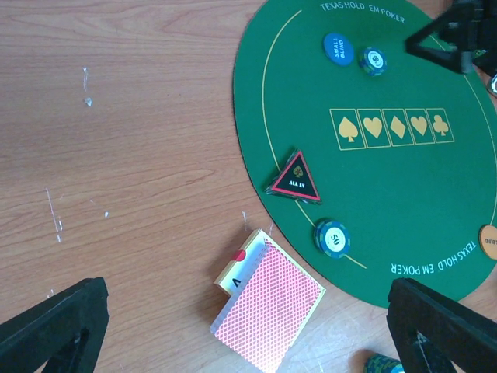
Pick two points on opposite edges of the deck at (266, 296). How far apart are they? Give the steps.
Physical size ≈ 9.2 cm
Opposite edges: (229, 347), (293, 261)
Size in pixels = √((293 - 229)² + (347 - 261)²) = 107 px
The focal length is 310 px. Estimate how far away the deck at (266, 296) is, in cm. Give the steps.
Depth = focal length × physical size / size in pixels = 310 × 9.2 / 107 = 26.7 cm
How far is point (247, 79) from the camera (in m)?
0.347
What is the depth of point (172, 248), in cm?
27.6
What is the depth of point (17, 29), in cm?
27.0
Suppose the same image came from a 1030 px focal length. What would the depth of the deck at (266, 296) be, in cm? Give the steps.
Depth = focal length × physical size / size in pixels = 1030 × 9.2 / 107 = 88.6 cm
